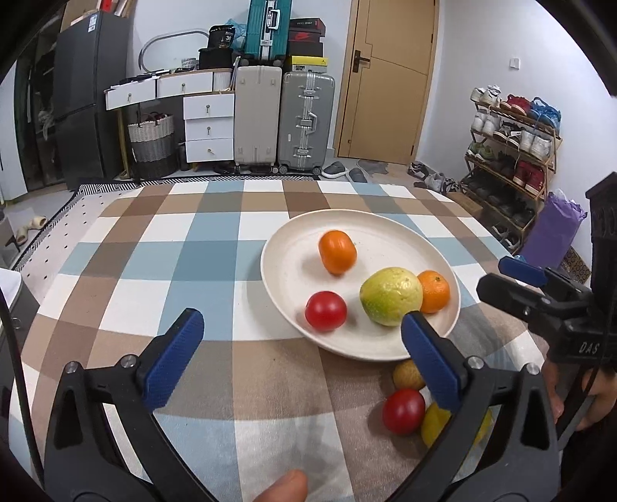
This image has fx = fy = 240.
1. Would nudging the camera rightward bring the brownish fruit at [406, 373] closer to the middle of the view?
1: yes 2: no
1: yes
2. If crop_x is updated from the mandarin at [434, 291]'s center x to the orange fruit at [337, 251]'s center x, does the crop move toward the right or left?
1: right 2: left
2: left
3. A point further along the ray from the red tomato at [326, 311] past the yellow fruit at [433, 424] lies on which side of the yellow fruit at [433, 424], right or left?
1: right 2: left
1: right
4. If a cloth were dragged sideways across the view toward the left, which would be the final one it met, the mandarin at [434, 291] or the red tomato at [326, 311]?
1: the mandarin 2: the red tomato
2: the red tomato
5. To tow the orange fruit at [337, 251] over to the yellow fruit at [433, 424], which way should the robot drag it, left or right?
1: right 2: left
1: right
